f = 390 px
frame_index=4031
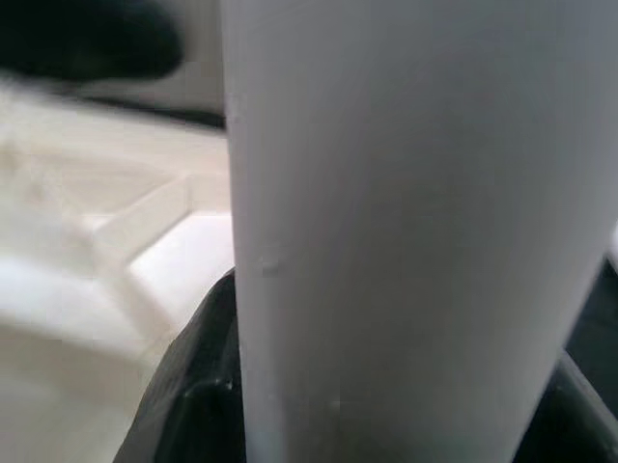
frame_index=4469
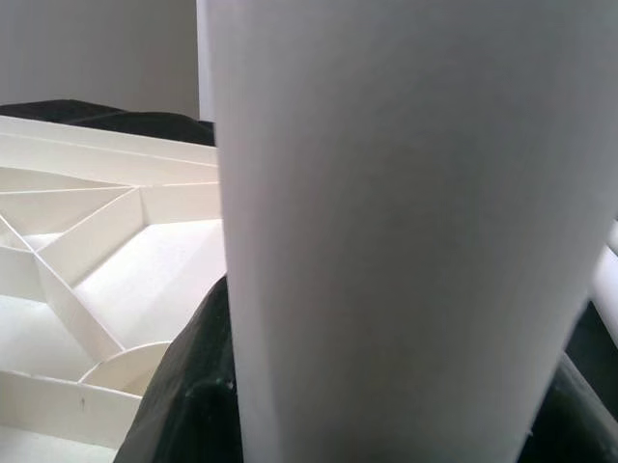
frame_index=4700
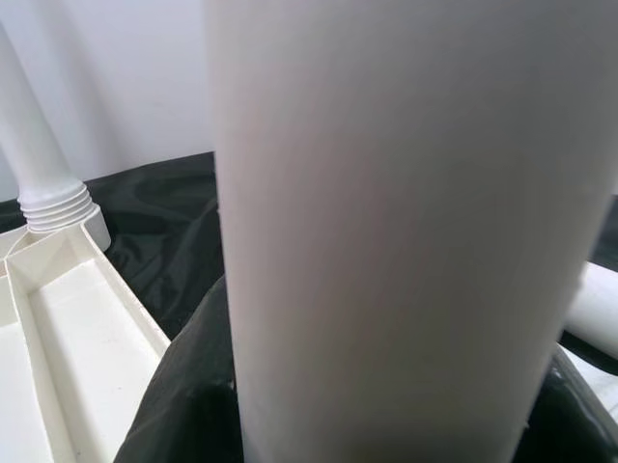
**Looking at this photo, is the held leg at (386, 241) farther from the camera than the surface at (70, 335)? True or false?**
false

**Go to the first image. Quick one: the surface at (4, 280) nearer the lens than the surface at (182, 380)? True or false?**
false

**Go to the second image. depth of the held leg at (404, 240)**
4.7 cm

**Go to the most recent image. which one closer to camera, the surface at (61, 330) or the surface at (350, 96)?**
the surface at (350, 96)

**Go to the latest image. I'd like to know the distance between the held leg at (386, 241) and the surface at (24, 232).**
39.3 cm

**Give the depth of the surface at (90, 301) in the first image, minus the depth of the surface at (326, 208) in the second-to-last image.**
17.4 cm

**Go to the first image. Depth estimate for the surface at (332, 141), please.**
4.8 cm

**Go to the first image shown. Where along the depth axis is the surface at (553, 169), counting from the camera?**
4.7 cm

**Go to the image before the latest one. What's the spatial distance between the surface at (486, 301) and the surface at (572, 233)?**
1.4 cm

